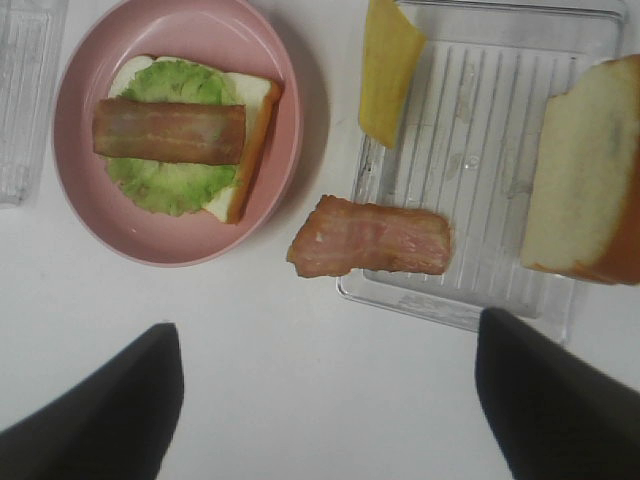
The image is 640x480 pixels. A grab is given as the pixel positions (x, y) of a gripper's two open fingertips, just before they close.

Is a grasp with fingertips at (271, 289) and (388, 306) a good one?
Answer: No

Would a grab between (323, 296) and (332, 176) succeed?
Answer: Yes

